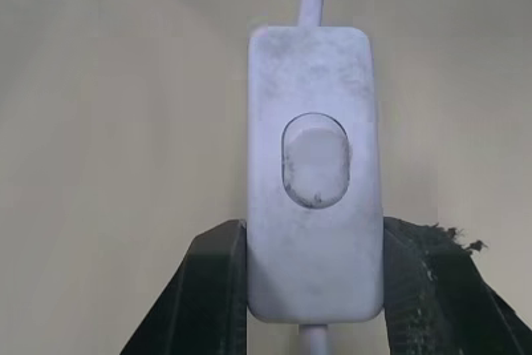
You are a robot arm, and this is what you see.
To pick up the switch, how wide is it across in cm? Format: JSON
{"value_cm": 2.3}
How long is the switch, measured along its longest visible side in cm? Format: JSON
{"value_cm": 5.6}
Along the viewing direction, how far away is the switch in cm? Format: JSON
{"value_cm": 9.3}
